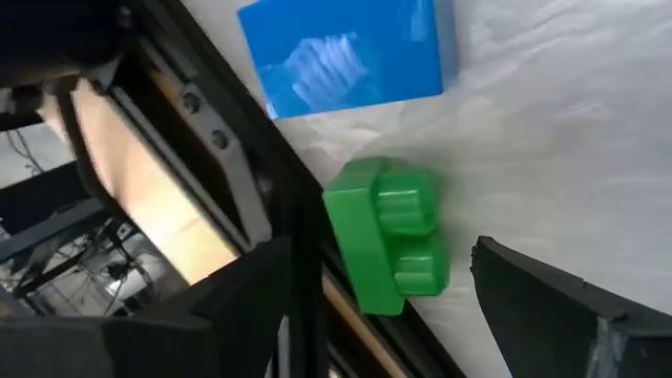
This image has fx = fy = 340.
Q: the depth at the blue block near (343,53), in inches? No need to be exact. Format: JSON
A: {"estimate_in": 4}
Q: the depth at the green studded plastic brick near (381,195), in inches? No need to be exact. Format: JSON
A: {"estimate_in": 5}
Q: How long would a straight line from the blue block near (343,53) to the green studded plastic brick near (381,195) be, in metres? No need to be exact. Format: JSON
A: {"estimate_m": 0.05}
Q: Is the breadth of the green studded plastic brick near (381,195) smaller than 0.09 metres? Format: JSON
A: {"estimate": true}
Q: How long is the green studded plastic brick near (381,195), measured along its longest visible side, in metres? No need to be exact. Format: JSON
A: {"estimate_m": 0.06}
